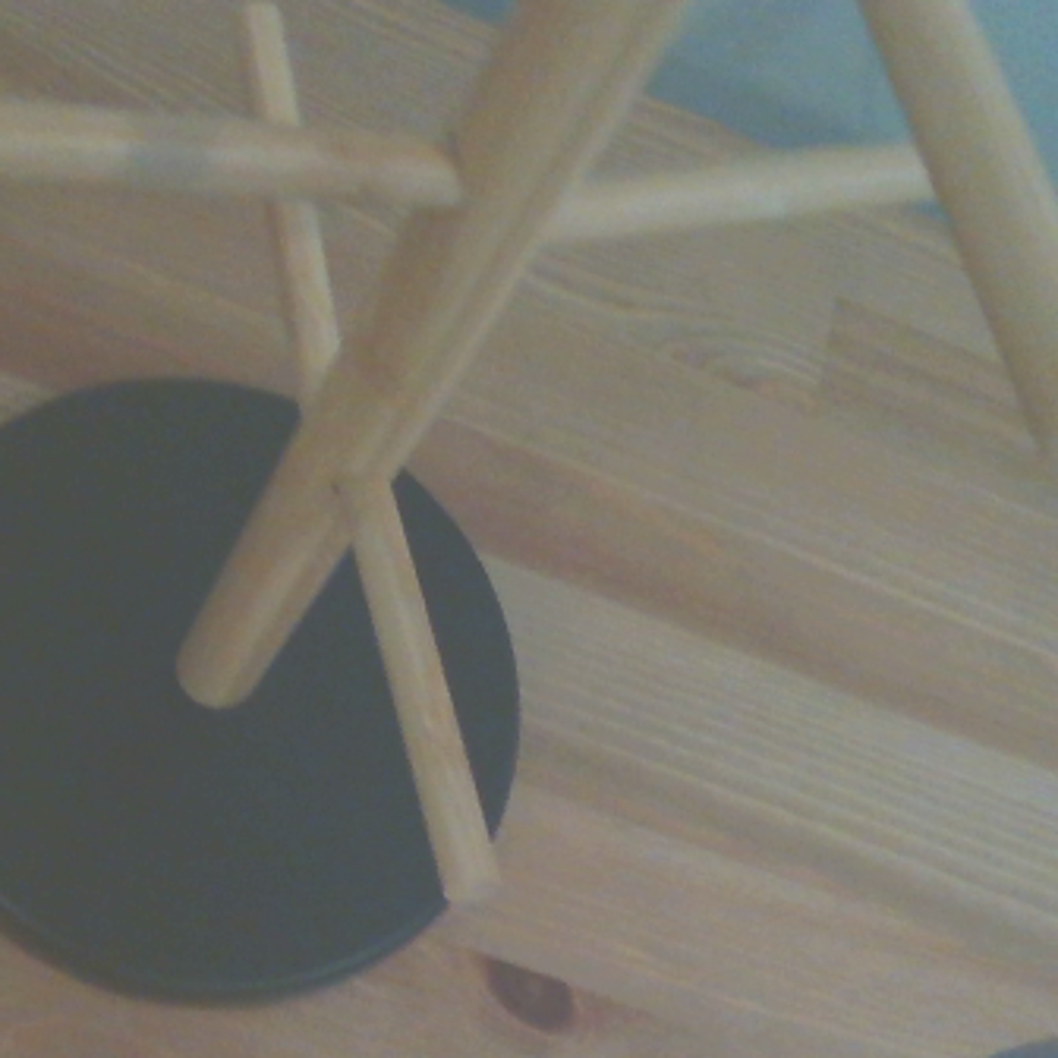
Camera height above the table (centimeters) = 44
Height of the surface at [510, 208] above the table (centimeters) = 23
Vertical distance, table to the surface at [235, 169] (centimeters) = 23
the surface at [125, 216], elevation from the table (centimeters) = 0
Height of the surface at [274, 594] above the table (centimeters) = 8
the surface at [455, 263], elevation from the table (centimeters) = 21
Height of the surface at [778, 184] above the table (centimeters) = 22
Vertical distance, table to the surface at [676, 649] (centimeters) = 0
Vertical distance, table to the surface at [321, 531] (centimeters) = 11
